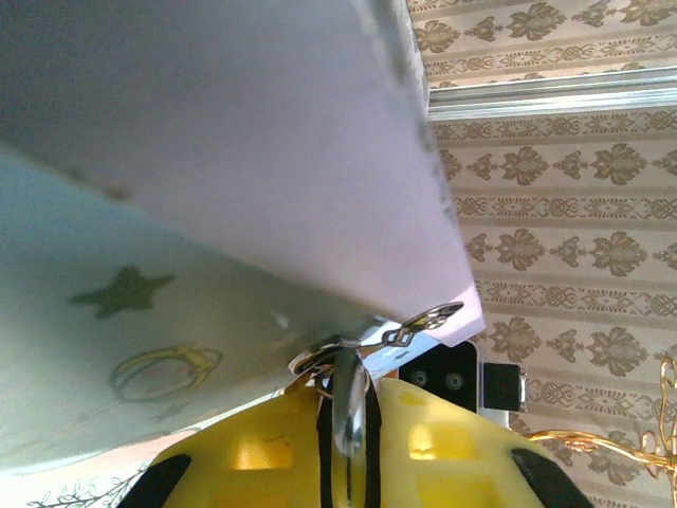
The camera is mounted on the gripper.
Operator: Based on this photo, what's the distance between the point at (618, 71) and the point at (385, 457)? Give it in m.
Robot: 0.758
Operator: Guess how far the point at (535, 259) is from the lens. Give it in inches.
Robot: 25.1
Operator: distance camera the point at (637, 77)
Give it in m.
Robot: 0.614
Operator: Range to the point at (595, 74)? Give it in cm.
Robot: 63.3
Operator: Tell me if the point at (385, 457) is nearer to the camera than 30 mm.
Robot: No
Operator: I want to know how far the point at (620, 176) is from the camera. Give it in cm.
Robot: 62.0
